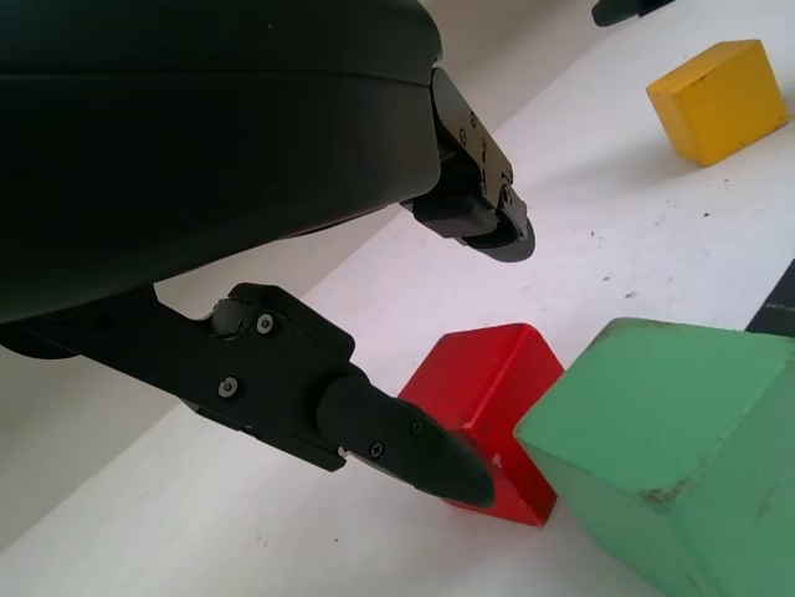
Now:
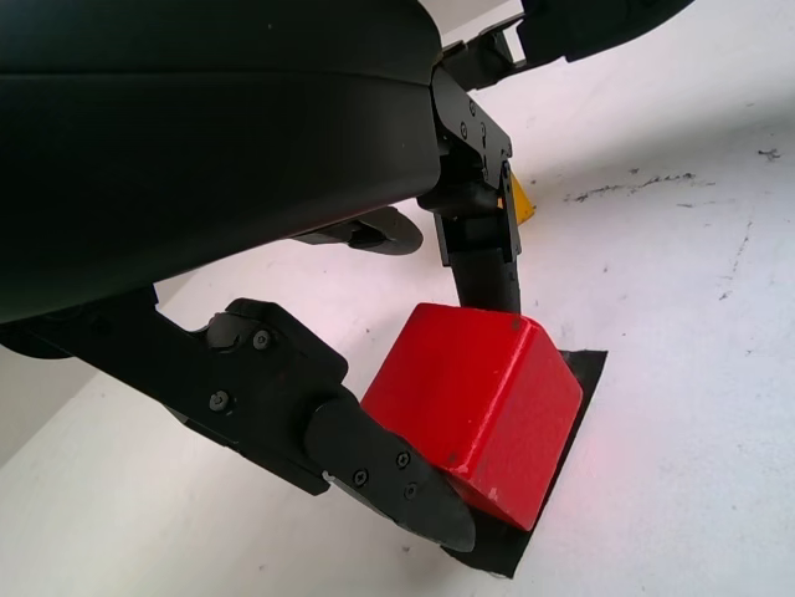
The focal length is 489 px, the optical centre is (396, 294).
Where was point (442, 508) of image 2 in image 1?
moved
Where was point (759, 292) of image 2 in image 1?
out of view
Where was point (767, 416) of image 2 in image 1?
out of view
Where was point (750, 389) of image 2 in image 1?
out of view
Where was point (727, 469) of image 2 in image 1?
out of view
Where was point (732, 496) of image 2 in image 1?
out of view
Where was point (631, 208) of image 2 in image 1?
out of view
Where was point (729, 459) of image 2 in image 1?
out of view
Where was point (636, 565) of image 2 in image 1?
out of view
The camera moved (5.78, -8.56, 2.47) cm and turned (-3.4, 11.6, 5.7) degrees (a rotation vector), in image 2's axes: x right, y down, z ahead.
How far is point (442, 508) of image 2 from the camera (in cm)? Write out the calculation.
Same point in image 1: it moved, so can't triangulate
Depth ≈ 12.4 cm
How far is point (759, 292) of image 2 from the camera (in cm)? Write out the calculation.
Same point in image 1: out of view, so can't triangulate
Depth ≈ 17.2 cm
